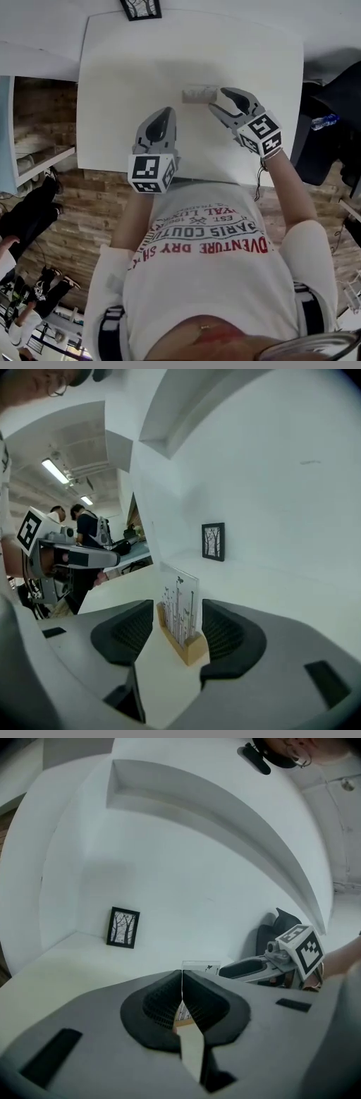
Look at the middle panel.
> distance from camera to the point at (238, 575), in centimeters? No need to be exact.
31
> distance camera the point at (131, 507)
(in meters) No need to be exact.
1.86
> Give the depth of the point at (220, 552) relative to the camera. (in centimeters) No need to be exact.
41
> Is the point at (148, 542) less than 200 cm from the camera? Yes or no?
Yes.
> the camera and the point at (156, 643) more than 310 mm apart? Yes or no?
No.
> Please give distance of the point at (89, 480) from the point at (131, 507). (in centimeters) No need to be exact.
247
